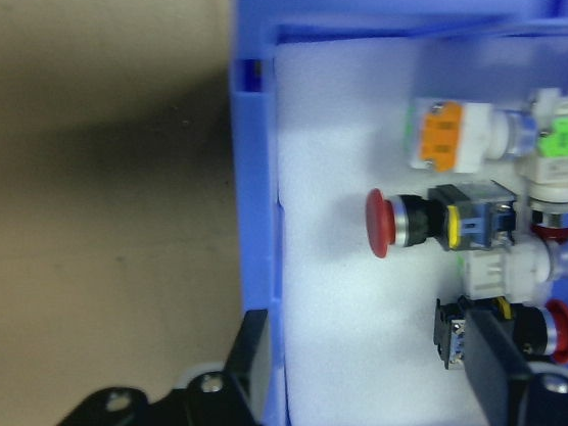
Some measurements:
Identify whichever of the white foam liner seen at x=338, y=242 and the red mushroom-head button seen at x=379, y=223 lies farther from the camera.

the white foam liner

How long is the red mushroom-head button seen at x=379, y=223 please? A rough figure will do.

4 centimetres

